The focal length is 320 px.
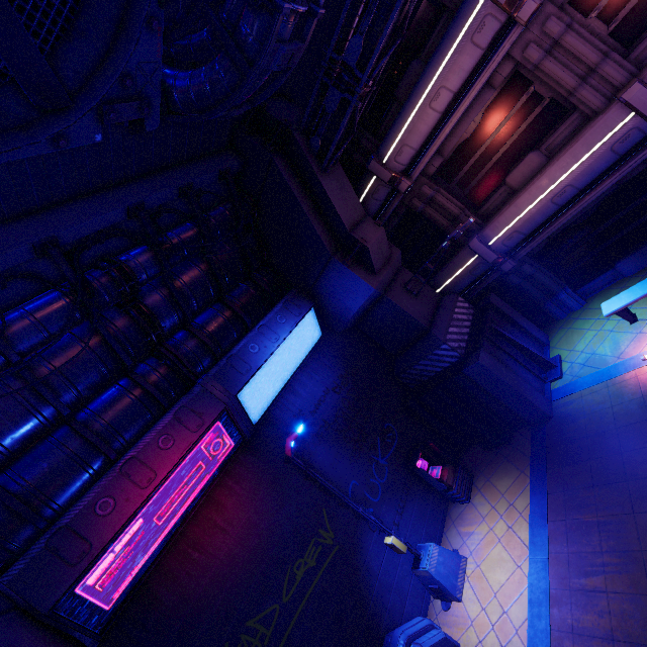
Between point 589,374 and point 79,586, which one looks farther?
point 589,374

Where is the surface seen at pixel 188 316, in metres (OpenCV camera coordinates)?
(-3.73, -0.18, 8.93)

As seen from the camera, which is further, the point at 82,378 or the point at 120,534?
the point at 82,378

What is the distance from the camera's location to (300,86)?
1102 centimetres

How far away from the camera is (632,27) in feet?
26.5

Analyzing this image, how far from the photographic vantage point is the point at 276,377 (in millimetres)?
10445

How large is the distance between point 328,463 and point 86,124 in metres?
9.66

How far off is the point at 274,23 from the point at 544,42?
8.50 metres

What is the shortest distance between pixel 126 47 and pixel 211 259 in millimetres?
5475

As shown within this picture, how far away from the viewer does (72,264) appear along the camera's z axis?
6.43 m

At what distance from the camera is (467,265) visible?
12.2 m

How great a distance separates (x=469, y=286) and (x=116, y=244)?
12.1 metres

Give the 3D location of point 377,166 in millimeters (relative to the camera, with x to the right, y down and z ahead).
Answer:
(1910, -5550, 11422)

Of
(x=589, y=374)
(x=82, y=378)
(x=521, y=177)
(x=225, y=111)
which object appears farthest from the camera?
(x=521, y=177)

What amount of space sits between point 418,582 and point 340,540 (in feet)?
8.66

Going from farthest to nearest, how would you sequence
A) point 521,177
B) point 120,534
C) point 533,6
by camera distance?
point 521,177 → point 533,6 → point 120,534

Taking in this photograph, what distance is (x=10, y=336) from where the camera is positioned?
18.9 feet

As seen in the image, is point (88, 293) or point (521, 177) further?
point (521, 177)

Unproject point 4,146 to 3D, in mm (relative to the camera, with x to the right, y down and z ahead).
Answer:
(-3915, -2178, 3971)

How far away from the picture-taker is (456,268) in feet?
40.9

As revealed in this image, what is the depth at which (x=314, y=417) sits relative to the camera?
35.2 ft

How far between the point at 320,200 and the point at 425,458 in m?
9.39

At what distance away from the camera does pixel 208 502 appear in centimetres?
819
